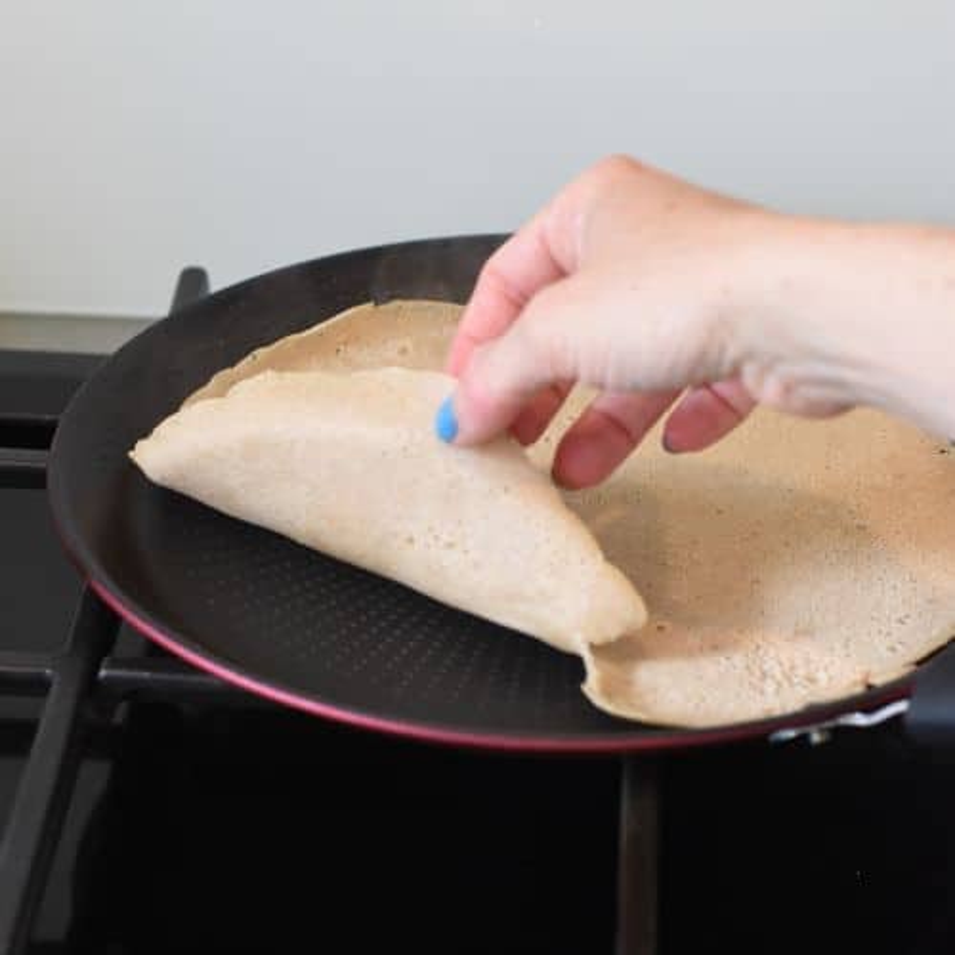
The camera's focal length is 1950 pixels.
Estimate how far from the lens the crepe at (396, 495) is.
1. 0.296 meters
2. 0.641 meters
2.
